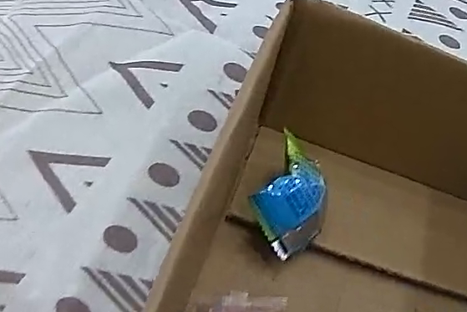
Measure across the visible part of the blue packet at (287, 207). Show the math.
Actual size ~ 4.4 cm
Edges: (269, 243), (312, 161)
Size in the image = sqrt((312 - 269)**2 + (243 - 161)**2) = 93 px
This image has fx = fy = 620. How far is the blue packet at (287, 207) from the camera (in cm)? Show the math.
Depth = focal length * actual size / size in the image = 620 * 4.4 / 93 = 29.3 cm
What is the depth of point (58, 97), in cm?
33.5
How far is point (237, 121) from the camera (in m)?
0.237
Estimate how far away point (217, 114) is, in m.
0.356
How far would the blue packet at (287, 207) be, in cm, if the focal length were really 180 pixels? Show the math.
Depth = focal length * actual size / size in the image = 180 * 4.4 / 93 = 8.5 cm
